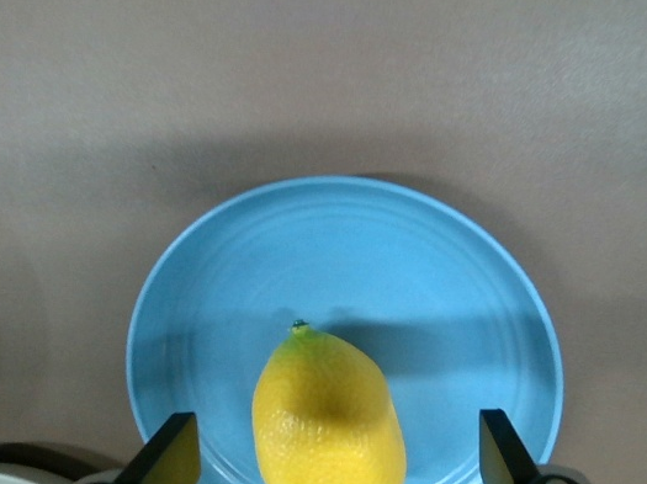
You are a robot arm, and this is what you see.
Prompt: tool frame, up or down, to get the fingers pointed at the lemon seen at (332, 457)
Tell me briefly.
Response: You'd move down.

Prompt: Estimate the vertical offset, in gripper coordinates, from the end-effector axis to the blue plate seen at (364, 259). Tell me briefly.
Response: It's 0.045 meters up in the gripper's frame.

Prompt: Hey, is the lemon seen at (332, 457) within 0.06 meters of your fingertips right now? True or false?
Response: True

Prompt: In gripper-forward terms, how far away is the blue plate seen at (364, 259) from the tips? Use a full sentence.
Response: The blue plate seen at (364, 259) lies ahead of the gripper tips, along the gripper axis, by 0.064 meters.

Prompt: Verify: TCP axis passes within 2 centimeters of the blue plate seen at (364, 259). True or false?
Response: False

